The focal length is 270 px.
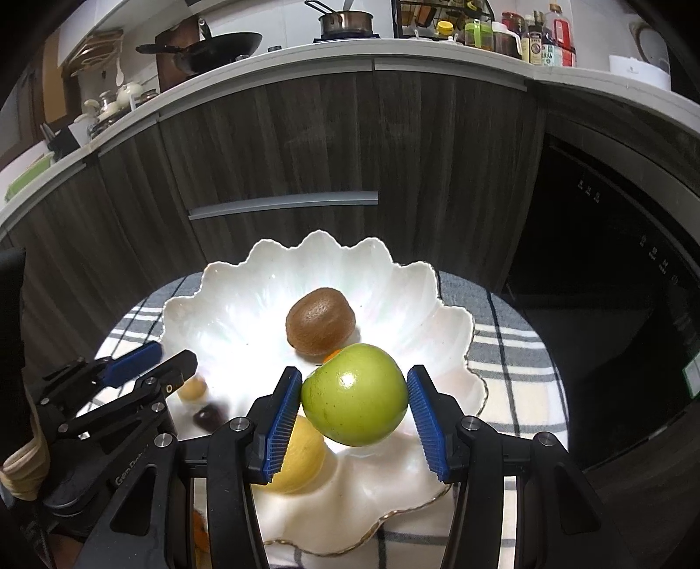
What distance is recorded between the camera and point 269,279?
0.286 meters

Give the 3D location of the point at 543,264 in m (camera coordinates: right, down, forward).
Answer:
(0.471, -0.093, 0.549)

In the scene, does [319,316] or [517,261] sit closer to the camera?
[319,316]

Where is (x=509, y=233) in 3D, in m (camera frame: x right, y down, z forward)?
(0.449, -0.195, 0.672)

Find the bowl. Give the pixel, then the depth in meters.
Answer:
[263, 250], 0.282 meters

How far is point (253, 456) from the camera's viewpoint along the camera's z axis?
63 mm

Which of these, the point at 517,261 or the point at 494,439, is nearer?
the point at 494,439

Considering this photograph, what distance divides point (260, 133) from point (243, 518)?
2.316 ft

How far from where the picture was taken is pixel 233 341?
264 mm

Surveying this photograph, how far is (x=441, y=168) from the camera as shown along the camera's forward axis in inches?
22.59

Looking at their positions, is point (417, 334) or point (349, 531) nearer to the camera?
point (349, 531)

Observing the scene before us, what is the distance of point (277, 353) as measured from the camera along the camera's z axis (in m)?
0.257

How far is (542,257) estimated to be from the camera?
537 mm

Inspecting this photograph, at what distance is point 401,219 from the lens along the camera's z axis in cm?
68.9

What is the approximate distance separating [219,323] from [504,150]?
2.257ft

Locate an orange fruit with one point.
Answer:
[199,530]

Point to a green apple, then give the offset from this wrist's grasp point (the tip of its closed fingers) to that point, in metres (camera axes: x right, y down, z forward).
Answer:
[355,394], offset (0.000, -0.001, -0.031)

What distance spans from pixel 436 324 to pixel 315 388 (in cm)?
14.1

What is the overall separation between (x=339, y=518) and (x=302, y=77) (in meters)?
0.711

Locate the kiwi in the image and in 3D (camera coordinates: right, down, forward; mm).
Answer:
(320, 326), at (-28, 21, 223)

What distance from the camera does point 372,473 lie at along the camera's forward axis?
16.7 cm
